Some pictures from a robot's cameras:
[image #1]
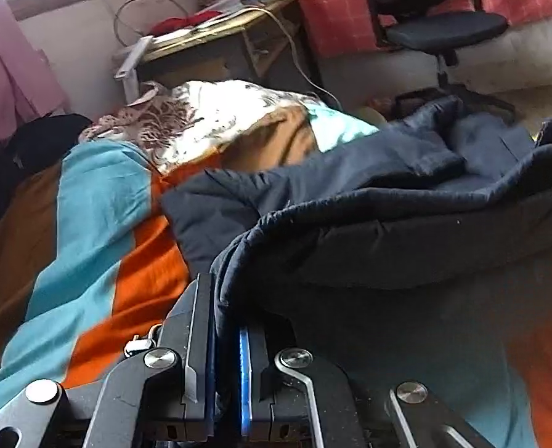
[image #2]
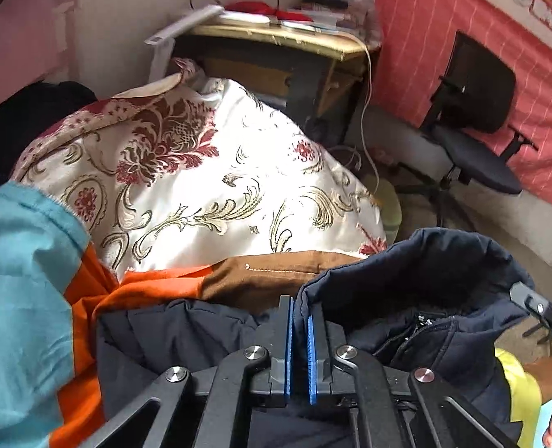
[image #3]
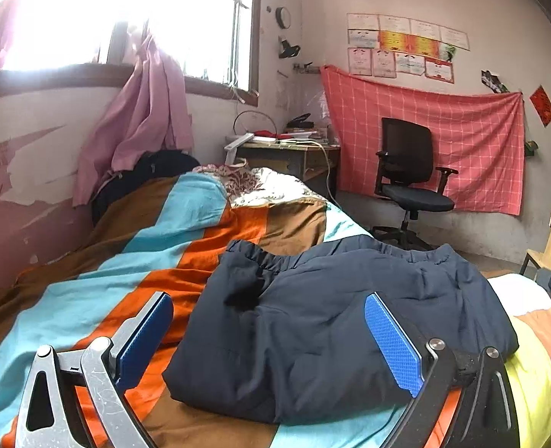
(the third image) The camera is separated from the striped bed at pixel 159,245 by 432 mm.
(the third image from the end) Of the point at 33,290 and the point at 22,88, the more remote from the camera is the point at 22,88.
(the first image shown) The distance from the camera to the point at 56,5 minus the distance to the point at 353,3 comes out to -848 mm.
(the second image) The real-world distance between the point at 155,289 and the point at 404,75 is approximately 1442 mm.
